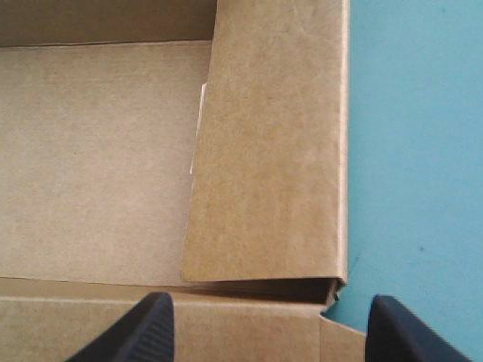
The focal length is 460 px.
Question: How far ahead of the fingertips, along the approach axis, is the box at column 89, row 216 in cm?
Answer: 18.7 cm

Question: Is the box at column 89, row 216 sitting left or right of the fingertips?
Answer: left

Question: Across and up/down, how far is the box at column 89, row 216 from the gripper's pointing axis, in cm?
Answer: 12.0 cm left; 4.5 cm down

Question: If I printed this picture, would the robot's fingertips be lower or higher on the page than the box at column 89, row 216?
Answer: lower

